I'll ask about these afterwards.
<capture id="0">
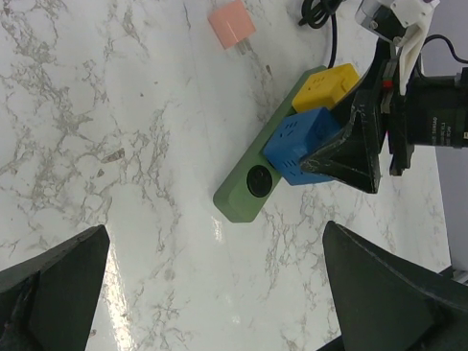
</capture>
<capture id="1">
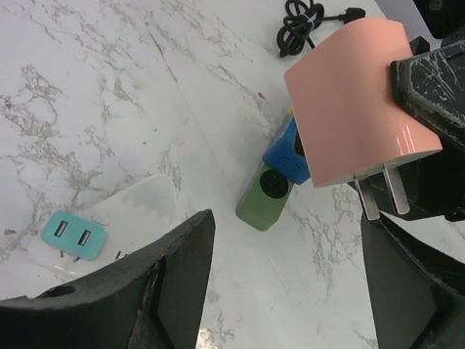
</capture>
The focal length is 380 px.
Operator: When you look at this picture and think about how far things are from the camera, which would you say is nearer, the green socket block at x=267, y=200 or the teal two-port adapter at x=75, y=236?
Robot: The teal two-port adapter, it seems.
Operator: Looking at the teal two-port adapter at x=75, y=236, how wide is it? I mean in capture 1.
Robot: Maybe 2.8 centimetres.
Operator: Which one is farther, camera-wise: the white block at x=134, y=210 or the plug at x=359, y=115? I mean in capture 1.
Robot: The white block, I'd say.
